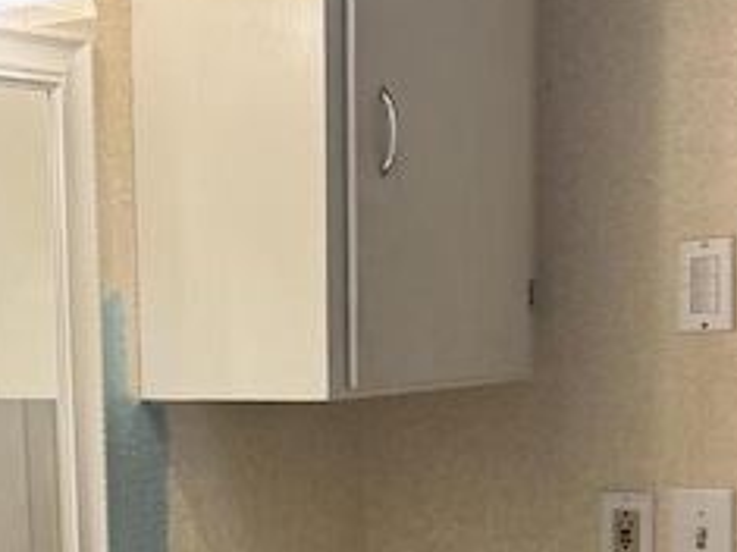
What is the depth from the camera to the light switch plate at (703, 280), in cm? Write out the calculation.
Edges: (707, 238), (707, 334)
True size parallel to the image plane ≈ 11.9 cm
Apparent size = 334 − 238 = 96 px
Focal length ≈ 1890 px
Distance = focal length × true size / apparent size = 1890 × 11.9 / 96 = 234.3 cm
